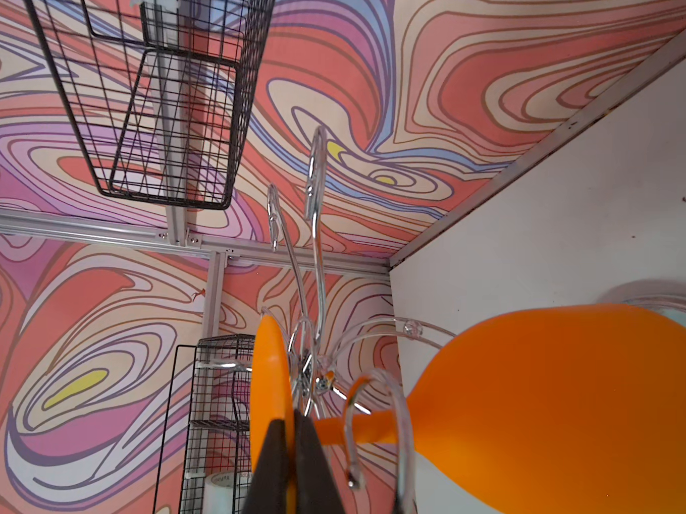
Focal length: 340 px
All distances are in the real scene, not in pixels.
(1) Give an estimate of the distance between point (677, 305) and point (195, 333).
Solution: 630 millimeters.
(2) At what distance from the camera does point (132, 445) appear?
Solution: 518 millimeters.
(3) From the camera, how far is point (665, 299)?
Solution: 344 millimeters.
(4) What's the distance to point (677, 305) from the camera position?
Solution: 335 millimeters.
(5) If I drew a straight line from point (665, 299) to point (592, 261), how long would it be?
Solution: 66 millimeters.
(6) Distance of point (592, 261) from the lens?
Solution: 401 millimeters.
